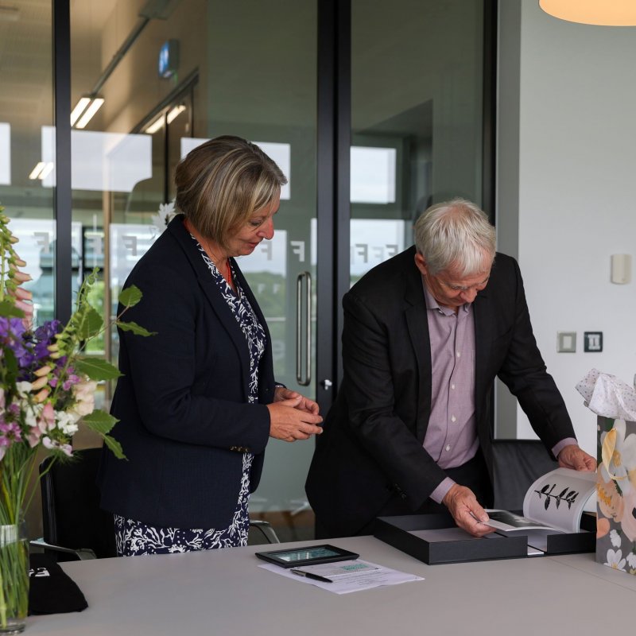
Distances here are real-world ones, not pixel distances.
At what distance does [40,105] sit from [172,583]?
2.52 m

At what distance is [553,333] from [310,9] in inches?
72.8

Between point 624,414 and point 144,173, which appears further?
point 144,173

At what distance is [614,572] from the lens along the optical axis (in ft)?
6.63

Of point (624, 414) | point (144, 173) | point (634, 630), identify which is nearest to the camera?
point (634, 630)

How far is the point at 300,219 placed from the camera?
4.20m

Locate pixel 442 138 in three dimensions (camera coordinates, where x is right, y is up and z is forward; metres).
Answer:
(0.60, 0.86, 4.43)

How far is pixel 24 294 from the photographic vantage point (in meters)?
1.53

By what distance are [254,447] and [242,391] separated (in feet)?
0.50

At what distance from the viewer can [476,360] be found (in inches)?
101

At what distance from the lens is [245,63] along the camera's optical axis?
161 inches

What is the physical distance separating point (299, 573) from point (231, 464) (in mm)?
361

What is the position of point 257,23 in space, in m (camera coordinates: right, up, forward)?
(-0.27, 1.31, 4.10)

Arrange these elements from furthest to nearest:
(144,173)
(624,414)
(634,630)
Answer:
(144,173) → (624,414) → (634,630)

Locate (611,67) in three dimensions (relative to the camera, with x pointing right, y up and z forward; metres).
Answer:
(1.36, 1.16, 4.28)

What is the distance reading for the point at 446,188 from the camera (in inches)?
175

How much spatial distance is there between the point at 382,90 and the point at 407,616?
3.03m

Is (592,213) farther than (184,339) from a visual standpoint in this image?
Yes

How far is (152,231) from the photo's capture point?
13.0 ft

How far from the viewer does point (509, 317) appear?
104 inches

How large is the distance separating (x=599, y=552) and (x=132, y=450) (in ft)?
3.59

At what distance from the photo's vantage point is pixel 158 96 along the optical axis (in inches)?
157

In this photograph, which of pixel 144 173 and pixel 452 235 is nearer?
pixel 452 235
